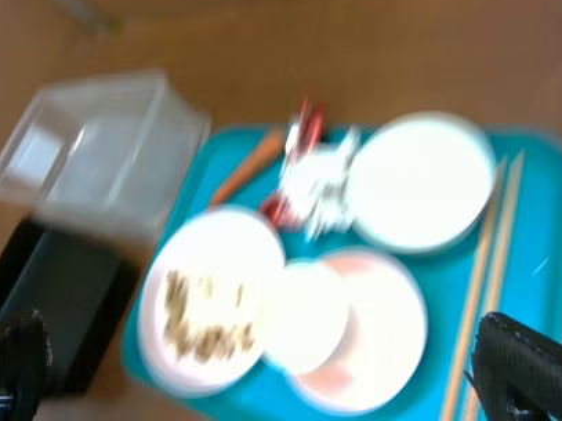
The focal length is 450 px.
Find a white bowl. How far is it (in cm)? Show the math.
Location: (421, 167)
Endpoints: (348, 182), (493, 182)
Apparent span = 493 - 348 = 145 px
True span ≈ 11.4 cm
Depth = focal length × true span / apparent span = 450 × 11.4 / 145 = 35.4 cm
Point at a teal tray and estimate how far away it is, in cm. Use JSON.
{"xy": [258, 398], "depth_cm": 40.3}
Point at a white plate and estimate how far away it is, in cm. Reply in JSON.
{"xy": [225, 243], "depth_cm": 49.5}
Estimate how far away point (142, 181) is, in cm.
53.0
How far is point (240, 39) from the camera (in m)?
0.686
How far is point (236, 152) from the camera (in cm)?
56.7
